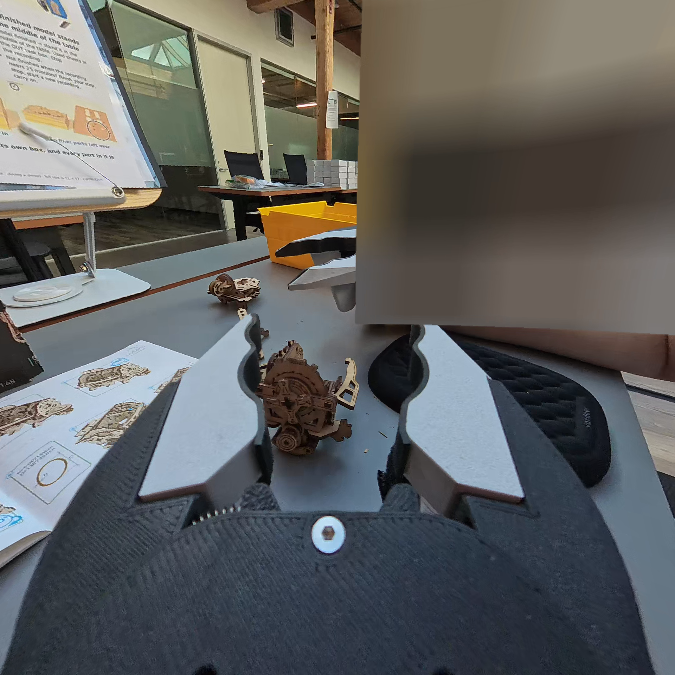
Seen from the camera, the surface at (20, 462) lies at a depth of 18.1 centimetres.
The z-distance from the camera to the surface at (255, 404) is 8.1 centimetres.
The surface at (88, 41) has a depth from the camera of 35.0 centimetres.
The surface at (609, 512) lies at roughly 17.2 centimetres from the camera.
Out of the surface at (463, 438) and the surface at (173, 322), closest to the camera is the surface at (463, 438).
